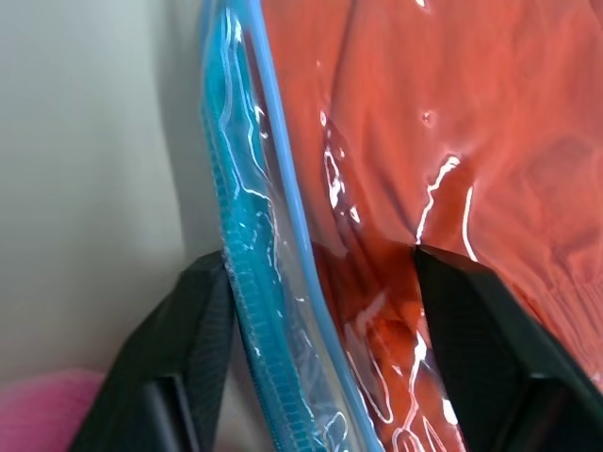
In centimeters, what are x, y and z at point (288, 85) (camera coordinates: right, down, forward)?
(-0.2, -3.4, 9.0)

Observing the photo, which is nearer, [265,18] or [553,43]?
[265,18]

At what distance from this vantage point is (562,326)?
12.0cm

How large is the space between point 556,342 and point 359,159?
5.8 cm

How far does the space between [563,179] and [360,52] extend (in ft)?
0.276

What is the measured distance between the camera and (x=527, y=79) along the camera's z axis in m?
0.124

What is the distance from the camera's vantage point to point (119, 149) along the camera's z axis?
0.301 feet

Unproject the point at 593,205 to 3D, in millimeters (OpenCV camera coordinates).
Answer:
(99, -7, 123)

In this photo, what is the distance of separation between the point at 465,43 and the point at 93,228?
11.8cm

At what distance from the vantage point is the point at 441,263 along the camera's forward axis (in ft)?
0.273

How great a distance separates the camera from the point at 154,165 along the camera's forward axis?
0.311 ft

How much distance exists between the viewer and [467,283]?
0.074 m

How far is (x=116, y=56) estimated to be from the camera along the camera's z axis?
0.093 metres

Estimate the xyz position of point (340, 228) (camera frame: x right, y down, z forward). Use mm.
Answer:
(11, 1, 96)

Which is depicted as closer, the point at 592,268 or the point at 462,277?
the point at 462,277

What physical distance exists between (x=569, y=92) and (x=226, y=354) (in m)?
0.140

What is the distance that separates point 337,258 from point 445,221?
37 millimetres

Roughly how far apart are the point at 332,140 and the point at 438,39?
0.049 metres

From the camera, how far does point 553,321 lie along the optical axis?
0.121 m

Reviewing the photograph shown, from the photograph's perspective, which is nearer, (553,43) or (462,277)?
(462,277)

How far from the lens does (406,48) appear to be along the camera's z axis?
106 millimetres
